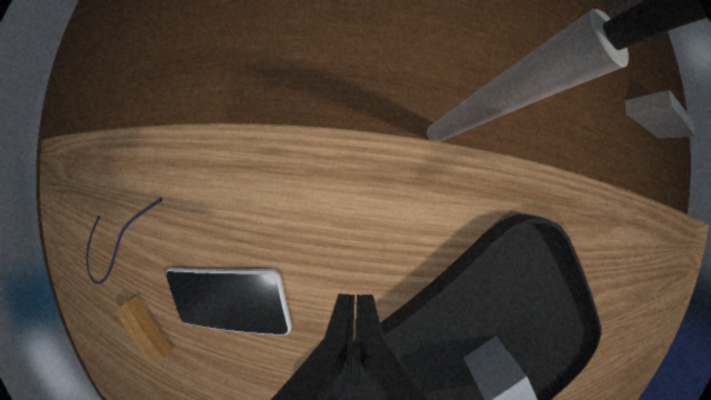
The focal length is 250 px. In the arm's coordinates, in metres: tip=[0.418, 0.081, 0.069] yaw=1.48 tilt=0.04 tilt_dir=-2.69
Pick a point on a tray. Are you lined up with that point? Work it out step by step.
Tray: at (489, 303)
Spot straight below the gripper: (360, 236)
Error right in the image: about 0.129 m
Error up in the image: about -0.067 m
Image right, in the arm's axes = (cos(yaw), sin(yaw)) = (cos(1.48), sin(1.48)) = (0.091, 0.996)
Image up, in the arm's axes = (-sin(yaw), cos(yaw)) = (-0.996, 0.091)
Move = error right * image right + error up * image up = 0.129 * (0.091, 0.996) + (-0.067) * (-0.996, 0.091) = (0.078, 0.122) m
New position = tip + move = (0.418, 0.081) + (0.078, 0.122) = (0.496, 0.203) m
Distance to move = sqrt(0.078^2 + 0.122^2) = 0.145 m
Lined up (within 0.02 m)? 0.145 >= 0.02, so no
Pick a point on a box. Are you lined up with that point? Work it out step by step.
Box: at (498, 373)
Spot straight below the gripper: (360, 236)
Error right in the image: about 0.131 m
Error up in the image: about -0.121 m
Image right, in the arm's axes = (cos(yaw), sin(yaw)) = (cos(1.48), sin(1.48)) = (0.091, 0.996)
Image up, in the arm's axes = (-sin(yaw), cos(yaw)) = (-0.996, 0.091)
Move = error right * image right + error up * image up = 0.131 * (0.091, 0.996) + (-0.121) * (-0.996, 0.091) = (0.132, 0.119) m
New position = tip + move = (0.418, 0.081) + (0.132, 0.119) = (0.550, 0.200) m
Distance to move = sqrt(0.132^2 + 0.119^2) = 0.178 m
Lined up (within 0.02 m)? 0.178 >= 0.02, so no
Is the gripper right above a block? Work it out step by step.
Block: at (143, 330)
Spot straight below the gripper: (360, 236)
Error right in the image: about -0.271 m
Error up in the image: about -0.144 m
Image right, in the arm's axes = (cos(yaw), sin(yaw)) = (cos(1.48), sin(1.48)) = (0.091, 0.996)
Image up, in the arm's axes = (-sin(yaw), cos(yaw)) = (-0.996, 0.091)
Move = error right * image right + error up * image up = -0.271 * (0.091, 0.996) + (-0.144) * (-0.996, 0.091) = (0.119, -0.283) m
New position = tip + move = (0.418, 0.081) + (0.119, -0.283) = (0.537, -0.202) m
Distance to move = sqrt(0.119^2 + (-0.283)^2) = 0.307 m
Lined up (within 0.02 m)? 0.307 >= 0.02, so no
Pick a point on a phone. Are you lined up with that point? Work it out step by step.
Phone: at (230, 299)
Spot straight below the gripper: (360, 236)
Error right in the image: about -0.123 m
Error up in the image: about -0.069 m
Image right, in the arm's axes = (cos(yaw), sin(yaw)) = (cos(1.48), sin(1.48)) = (0.091, 0.996)
Image up, in the arm's axes = (-sin(yaw), cos(yaw)) = (-0.996, 0.091)
Move = error right * image right + error up * image up = -0.123 * (0.091, 0.996) + (-0.069) * (-0.996, 0.091) = (0.058, -0.129) m
New position = tip + move = (0.418, 0.081) + (0.058, -0.129) = (0.476, -0.048) m
Distance to move = sqrt(0.058^2 + (-0.129)^2) = 0.141 m
Lined up (within 0.02 m)? 0.141 >= 0.02, so no
